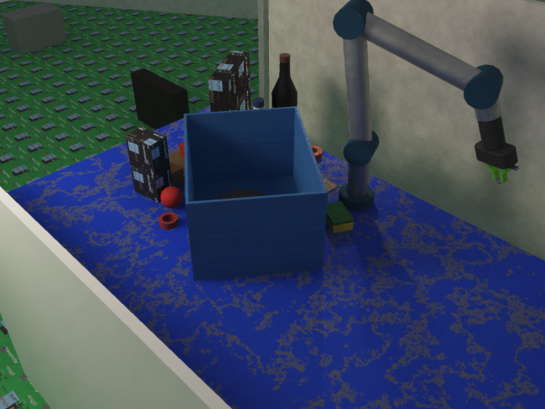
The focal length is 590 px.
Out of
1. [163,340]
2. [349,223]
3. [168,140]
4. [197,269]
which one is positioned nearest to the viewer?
[163,340]

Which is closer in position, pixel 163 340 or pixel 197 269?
pixel 163 340

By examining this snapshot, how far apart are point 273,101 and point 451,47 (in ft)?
1.678

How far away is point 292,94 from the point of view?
167.5 cm

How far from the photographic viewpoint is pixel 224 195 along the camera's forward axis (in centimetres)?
157.1

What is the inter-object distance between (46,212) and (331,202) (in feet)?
2.493

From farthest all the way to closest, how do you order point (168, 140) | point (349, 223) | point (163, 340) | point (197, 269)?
1. point (168, 140)
2. point (349, 223)
3. point (197, 269)
4. point (163, 340)

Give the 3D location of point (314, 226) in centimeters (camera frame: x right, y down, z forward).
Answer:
(9.3, 4.8, 129.0)

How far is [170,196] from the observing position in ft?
5.021

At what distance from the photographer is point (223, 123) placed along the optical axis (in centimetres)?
155.2

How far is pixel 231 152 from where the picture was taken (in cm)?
160.7

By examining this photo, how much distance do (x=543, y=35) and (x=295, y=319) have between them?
900mm

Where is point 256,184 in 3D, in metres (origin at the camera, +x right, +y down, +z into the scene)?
(-0.044, -0.057, 1.648)

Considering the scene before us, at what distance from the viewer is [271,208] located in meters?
1.245

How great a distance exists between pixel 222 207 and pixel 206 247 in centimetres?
11.3

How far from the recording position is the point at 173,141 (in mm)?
1852

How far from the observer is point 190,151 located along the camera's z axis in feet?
5.212

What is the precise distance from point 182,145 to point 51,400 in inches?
34.77

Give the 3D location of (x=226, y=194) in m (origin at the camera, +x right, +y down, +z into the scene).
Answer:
(-0.124, -0.028, 1.575)

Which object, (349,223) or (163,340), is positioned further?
(349,223)

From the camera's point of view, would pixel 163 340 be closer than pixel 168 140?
Yes

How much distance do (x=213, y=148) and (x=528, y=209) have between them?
89.3 centimetres

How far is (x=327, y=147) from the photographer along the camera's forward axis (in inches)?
84.17
